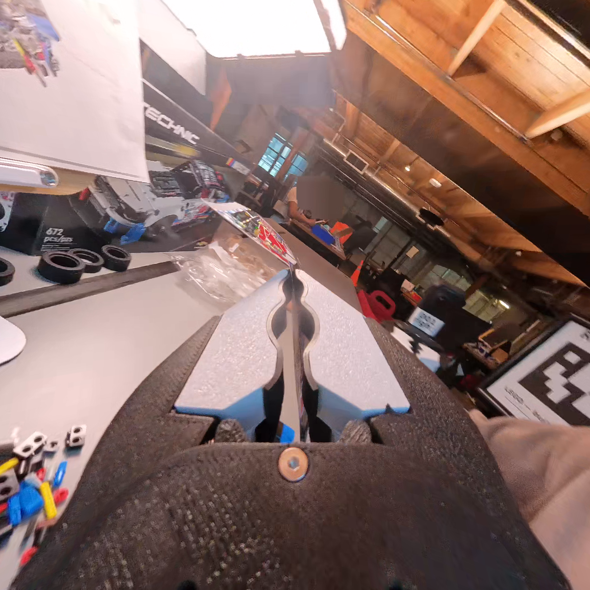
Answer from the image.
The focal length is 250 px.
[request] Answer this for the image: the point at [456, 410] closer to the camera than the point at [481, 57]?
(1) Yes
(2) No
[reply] 1
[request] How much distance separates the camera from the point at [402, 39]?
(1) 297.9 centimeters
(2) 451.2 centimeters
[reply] 1
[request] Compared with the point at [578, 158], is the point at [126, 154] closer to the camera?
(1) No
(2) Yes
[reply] 2
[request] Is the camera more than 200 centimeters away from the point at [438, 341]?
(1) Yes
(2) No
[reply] 2
